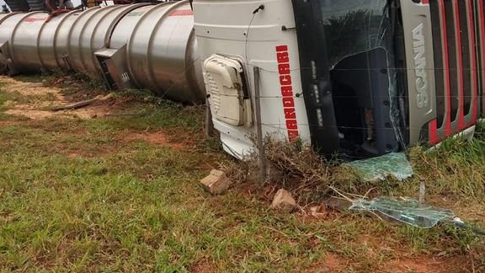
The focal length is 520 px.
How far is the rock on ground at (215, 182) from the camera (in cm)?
478.5
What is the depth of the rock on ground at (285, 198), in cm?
425.4
